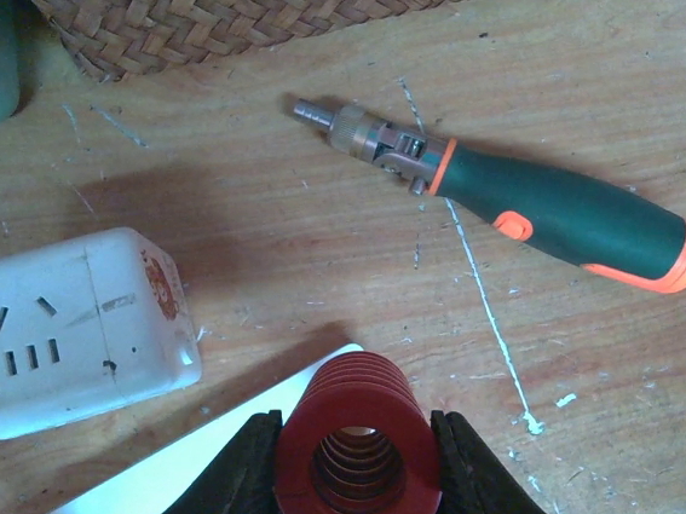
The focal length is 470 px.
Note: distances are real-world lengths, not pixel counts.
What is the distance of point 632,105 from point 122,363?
0.865 feet

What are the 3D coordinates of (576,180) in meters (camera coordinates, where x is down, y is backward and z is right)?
(-0.032, -0.195, 0.098)

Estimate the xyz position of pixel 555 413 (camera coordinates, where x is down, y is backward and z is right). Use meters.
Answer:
(0.070, -0.206, 0.095)

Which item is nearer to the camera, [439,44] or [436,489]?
[436,489]

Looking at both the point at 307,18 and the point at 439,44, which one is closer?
the point at 307,18

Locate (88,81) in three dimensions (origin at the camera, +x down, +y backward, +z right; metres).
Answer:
(-0.083, -0.228, -0.121)

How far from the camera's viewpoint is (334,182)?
8.80 inches

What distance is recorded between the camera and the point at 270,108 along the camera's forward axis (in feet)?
0.75

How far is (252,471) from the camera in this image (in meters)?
0.07

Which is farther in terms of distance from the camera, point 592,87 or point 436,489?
point 592,87

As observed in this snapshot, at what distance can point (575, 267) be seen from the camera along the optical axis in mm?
221

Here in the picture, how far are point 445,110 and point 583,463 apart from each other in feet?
0.58

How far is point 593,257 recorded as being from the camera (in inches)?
7.69

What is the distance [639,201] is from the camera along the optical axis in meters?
0.19

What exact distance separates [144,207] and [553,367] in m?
0.20

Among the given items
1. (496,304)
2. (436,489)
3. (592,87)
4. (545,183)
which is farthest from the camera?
(592,87)

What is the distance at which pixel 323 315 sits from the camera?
210 millimetres

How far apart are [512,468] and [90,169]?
0.760 ft

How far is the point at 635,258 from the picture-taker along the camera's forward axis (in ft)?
0.62

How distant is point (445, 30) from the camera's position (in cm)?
24.5

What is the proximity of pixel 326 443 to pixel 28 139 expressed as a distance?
0.684ft

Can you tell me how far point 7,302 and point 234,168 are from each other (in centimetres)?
10.7

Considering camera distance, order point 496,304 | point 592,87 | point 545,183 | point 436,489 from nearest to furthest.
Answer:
point 436,489
point 545,183
point 496,304
point 592,87
